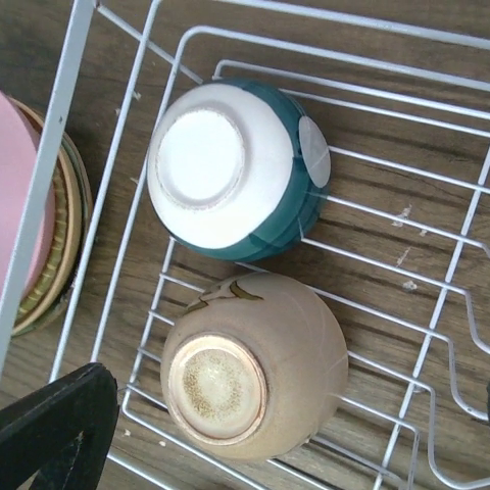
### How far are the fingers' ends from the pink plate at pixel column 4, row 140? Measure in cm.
Right now, the pink plate at pixel column 4, row 140 is 32.2 cm from the gripper tips.

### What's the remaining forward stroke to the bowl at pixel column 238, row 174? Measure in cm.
Ignoring sideways offset, the bowl at pixel column 238, row 174 is ahead of the fingertips along the gripper's axis by 13.0 cm.

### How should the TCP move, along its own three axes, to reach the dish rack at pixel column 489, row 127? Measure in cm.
The end effector reaches the dish rack at pixel column 489, row 127 with its fingertips after moving 11.7 cm to the right, 3.3 cm up and 18.6 cm forward.

